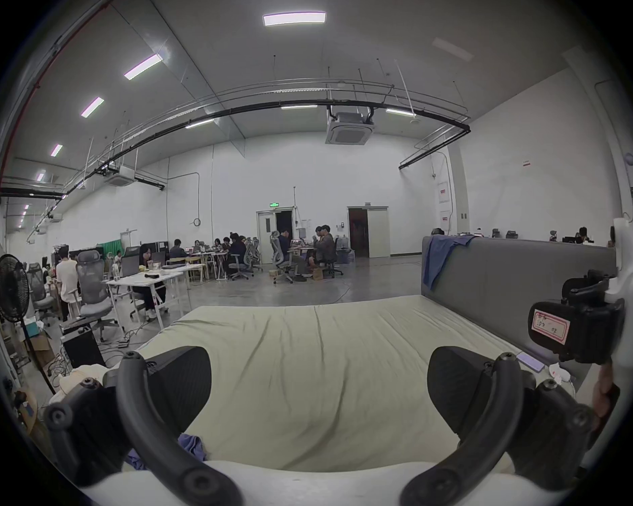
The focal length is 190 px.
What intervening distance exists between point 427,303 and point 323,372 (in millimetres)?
1022

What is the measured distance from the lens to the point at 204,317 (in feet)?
4.066

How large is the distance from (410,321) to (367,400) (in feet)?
2.253

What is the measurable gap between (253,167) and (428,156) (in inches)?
307.89

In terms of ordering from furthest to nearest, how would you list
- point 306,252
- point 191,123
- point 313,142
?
point 313,142 → point 306,252 → point 191,123

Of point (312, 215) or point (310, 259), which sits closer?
point (310, 259)

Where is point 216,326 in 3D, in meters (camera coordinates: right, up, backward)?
(-0.661, -0.486, -1.101)

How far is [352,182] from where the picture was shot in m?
7.266

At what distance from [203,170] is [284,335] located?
8567 millimetres

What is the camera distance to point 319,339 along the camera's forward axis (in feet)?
3.173

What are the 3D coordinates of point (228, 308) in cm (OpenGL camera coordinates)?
(-74.5, -46.3, -146.7)

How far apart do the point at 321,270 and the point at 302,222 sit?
3.270 metres

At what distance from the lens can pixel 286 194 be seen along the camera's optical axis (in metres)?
7.204

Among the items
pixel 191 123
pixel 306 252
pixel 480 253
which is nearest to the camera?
pixel 480 253

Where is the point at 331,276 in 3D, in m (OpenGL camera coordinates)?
(0.368, -0.598, -4.787)

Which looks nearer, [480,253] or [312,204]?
[480,253]

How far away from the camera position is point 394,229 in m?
7.510

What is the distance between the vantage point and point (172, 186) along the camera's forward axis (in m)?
6.858

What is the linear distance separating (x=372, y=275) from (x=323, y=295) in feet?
6.055

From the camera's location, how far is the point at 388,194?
7362 millimetres

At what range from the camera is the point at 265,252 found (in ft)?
24.199

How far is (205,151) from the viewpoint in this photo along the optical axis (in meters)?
6.818

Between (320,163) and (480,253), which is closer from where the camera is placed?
(480,253)
